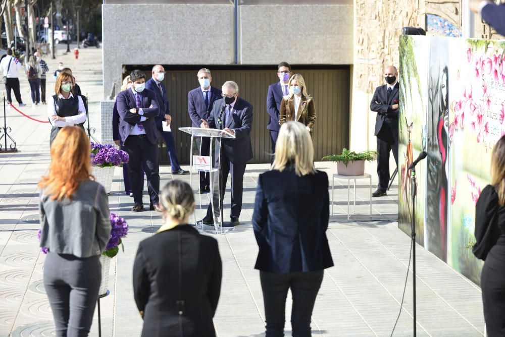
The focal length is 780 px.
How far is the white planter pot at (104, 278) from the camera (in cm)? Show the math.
Edge pixels: (105, 255), (103, 296)
Actual size ≈ 33.0 cm
Size in the image = √((105 − 103)² + (296 − 255)²) = 41 px
Depth = focal length × actual size / size in the image = 780 × 33.0 / 41 = 627.8 cm
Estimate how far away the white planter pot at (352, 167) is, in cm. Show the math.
Edge pixels: (336, 169), (364, 167)
Actual size ≈ 37.5 cm
Size in the image = √((364 − 336)² + (169 − 167)²) = 28 px
Depth = focal length × actual size / size in the image = 780 × 37.5 / 28 = 1044.6 cm
